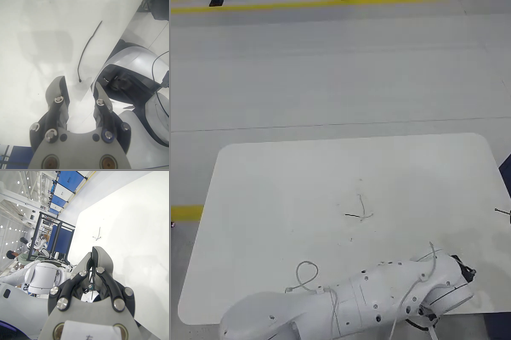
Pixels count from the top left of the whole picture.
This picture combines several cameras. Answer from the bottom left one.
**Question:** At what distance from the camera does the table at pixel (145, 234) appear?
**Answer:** About 10.5 inches.

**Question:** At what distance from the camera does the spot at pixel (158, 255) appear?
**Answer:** About 8.8 inches.

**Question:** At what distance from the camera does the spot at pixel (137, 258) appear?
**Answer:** About 11.0 inches.

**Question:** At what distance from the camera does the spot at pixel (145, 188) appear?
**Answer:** About 11.3 inches.

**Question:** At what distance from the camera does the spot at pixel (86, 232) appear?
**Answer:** About 25.4 inches.

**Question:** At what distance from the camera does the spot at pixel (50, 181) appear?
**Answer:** About 155.4 inches.

